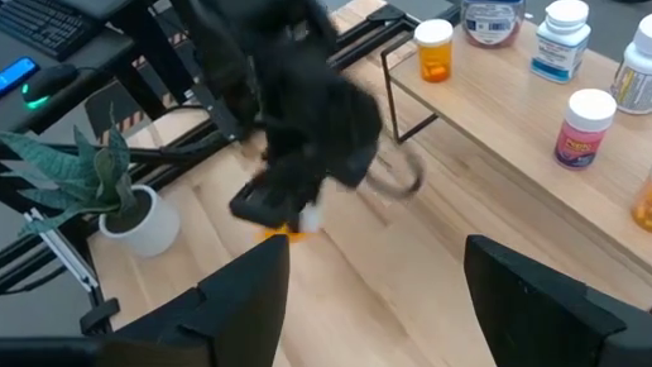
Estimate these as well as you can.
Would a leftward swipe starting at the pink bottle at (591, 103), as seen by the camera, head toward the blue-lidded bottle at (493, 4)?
Yes
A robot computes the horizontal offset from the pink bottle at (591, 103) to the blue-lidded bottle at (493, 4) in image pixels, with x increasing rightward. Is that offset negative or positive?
Negative
